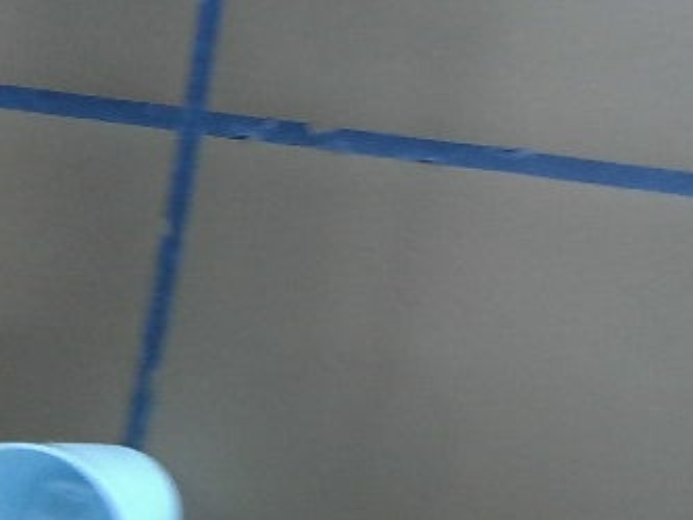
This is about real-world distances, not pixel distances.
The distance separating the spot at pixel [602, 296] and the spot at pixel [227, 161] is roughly 6.3 inches.
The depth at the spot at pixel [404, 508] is 14.9 inches.
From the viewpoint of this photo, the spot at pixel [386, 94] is 15.3 inches away.
